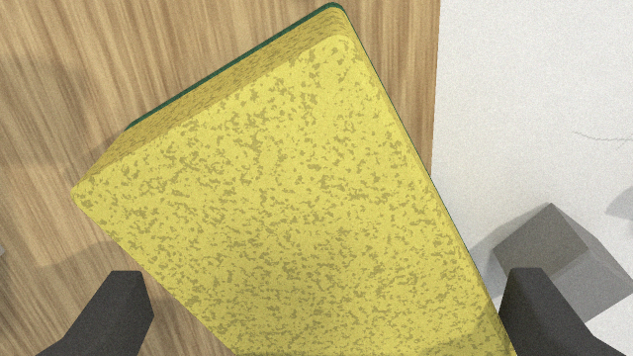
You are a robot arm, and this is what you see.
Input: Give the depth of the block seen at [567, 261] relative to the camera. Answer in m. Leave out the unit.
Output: 0.124
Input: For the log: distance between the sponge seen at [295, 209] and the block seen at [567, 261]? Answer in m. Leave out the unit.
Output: 0.084
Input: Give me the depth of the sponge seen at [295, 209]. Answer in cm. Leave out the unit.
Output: 9.6
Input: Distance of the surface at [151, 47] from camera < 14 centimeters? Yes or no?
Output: yes
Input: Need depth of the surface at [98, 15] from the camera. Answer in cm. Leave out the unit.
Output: 11.0
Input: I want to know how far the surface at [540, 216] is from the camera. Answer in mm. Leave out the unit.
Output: 141
